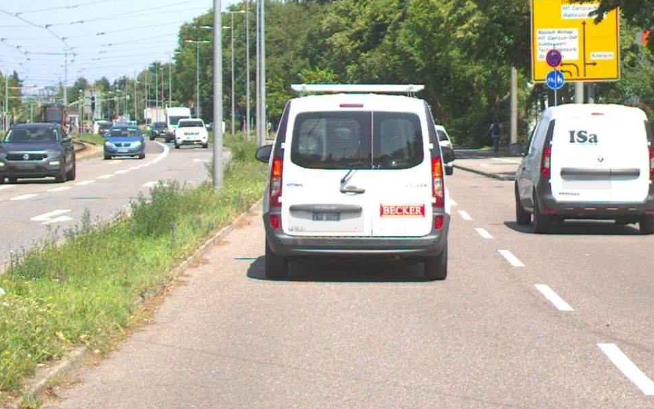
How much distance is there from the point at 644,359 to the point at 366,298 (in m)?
5.37

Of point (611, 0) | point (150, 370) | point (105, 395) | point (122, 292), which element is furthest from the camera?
point (611, 0)

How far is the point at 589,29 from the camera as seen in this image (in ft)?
260

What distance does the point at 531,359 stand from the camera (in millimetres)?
15116

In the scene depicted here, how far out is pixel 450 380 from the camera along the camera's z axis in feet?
45.3

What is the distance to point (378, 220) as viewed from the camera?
834 inches

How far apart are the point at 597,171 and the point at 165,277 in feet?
39.5

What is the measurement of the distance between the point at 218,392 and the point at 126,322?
2.66m

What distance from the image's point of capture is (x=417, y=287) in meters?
21.6

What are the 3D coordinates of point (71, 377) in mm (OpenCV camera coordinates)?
(-1427, 958, 13105)

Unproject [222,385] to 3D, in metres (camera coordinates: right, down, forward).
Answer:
(-0.61, 1.04, 13.62)

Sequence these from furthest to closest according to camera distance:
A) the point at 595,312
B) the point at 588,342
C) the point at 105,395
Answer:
the point at 595,312, the point at 588,342, the point at 105,395

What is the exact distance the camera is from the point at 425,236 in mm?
21203

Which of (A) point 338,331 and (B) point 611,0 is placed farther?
(B) point 611,0

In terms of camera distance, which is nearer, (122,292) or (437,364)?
(437,364)

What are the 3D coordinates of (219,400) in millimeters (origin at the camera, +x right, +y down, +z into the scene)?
(-595, 1074, 12940)

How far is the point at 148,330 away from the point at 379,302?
3600 mm

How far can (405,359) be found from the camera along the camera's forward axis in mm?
15095

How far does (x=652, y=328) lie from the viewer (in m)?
17.6

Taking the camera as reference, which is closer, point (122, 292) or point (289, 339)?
point (289, 339)

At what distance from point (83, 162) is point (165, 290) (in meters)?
42.1

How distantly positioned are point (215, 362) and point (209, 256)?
965cm

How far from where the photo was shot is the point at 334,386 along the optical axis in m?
13.6
